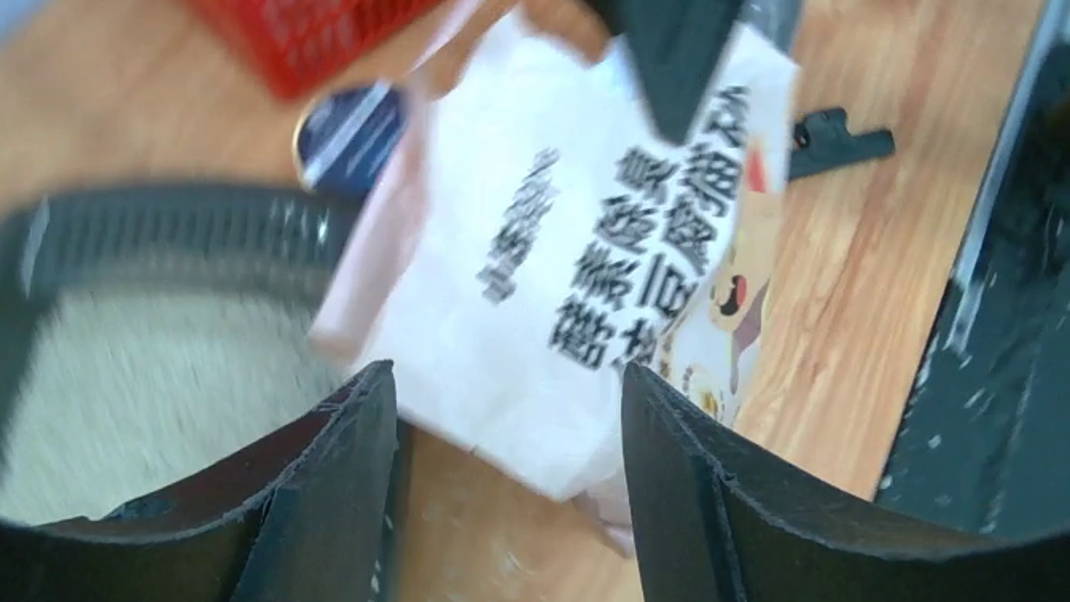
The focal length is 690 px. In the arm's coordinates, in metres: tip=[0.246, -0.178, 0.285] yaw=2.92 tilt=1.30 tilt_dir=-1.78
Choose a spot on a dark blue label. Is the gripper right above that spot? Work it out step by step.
Dark blue label: pixel (349, 132)
Spot straight below the gripper: (515, 460)
Offset right in the image ≈ -0.114 m
Offset up in the image ≈ 0.237 m
Image right, in the arm's axes = (cos(yaw), sin(yaw)) = (cos(2.92), sin(2.92)) = (-0.976, 0.220)
Image up, in the arm's axes = (-sin(yaw), cos(yaw)) = (-0.220, -0.976)
Move = offset right × image right + offset up × image up = -0.114 × (-0.976, 0.220) + 0.237 × (-0.220, -0.976) = (0.059, -0.256) m
Target = tip + move = (0.246, -0.178) + (0.059, -0.256) = (0.305, -0.434) m
Length of the move = √(0.059² + (-0.256)²) = 0.263 m
Lined up (within 0.02 m)? 0.263 ≥ 0.02, so no
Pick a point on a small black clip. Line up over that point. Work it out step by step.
Small black clip: pixel (831, 148)
Spot straight below the gripper: (515, 460)
Offset right in the image ≈ 0.227 m
Offset up in the image ≈ 0.259 m
Image right, in the arm's axes = (cos(yaw), sin(yaw)) = (cos(2.92), sin(2.92)) = (-0.976, 0.220)
Image up, in the arm's axes = (-sin(yaw), cos(yaw)) = (-0.220, -0.976)
Move = offset right × image right + offset up × image up = 0.227 × (-0.976, 0.220) + 0.259 × (-0.220, -0.976) = (-0.279, -0.203) m
Target = tip + move = (0.246, -0.178) + (-0.279, -0.203) = (-0.033, -0.381) m
Length of the move = √((-0.279)² + (-0.203)²) = 0.345 m
Lined up before moving (within 0.02 m)? 0.345 ≥ 0.02, so no
